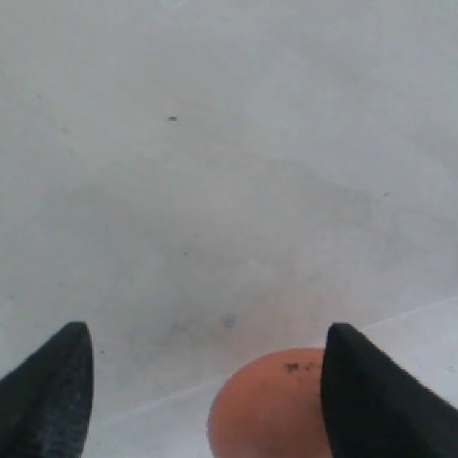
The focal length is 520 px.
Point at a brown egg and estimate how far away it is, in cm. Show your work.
Position in the image: (267, 434)
Edge pixels: (209, 437), (322, 420)
Apparent size = √((322 − 209)² + (437 − 420)²) = 114 px
True size ≈ 2.9 cm
Distance = focal length × true size / apparent size = 520 × 2.9 / 114 = 13.2 cm
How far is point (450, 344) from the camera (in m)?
0.17
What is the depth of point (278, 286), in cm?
16.2
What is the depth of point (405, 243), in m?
0.16
